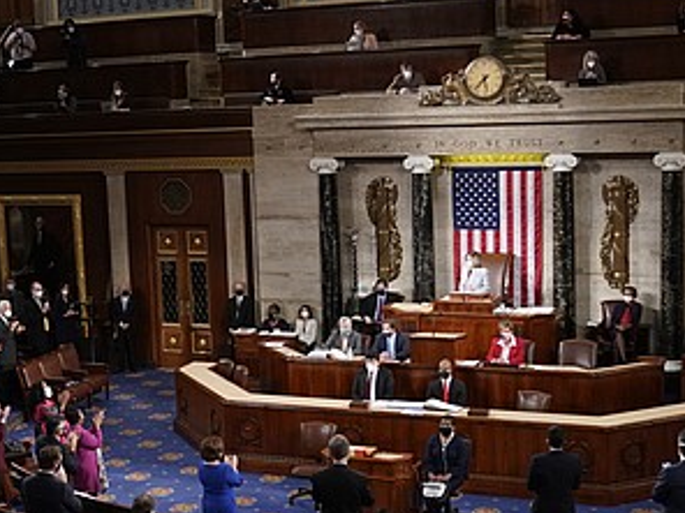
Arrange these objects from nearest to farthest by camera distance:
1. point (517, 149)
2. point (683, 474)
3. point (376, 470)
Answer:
1. point (683, 474)
2. point (376, 470)
3. point (517, 149)

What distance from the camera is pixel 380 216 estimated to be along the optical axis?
57.8 feet

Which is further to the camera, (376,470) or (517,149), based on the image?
(517,149)

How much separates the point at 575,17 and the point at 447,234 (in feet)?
10.8

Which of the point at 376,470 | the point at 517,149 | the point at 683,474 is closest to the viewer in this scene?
the point at 683,474

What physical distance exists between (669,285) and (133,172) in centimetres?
774

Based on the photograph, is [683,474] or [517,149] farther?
[517,149]

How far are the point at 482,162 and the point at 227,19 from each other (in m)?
6.36

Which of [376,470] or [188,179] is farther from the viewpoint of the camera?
[188,179]

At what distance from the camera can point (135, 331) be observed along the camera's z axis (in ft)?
64.0

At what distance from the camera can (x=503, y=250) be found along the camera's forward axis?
56.4 feet

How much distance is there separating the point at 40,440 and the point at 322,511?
12.6 ft

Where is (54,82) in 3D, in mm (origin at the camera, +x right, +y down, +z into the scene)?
(-4634, -2821, 20710)

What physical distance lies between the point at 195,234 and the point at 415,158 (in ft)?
12.3

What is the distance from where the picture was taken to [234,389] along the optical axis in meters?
14.6

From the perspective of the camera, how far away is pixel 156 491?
43.3 ft

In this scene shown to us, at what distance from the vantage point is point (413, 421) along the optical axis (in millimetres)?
13077

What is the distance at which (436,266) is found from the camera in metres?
17.5

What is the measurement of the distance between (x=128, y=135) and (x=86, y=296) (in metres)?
2.66

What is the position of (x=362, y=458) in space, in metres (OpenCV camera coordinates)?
(0.17, 1.86, 12.15)

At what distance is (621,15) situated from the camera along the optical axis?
1812 cm

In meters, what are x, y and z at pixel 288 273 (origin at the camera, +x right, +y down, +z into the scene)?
(-0.76, 0.24, 18.09)

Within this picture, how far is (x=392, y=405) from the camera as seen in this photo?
529 inches
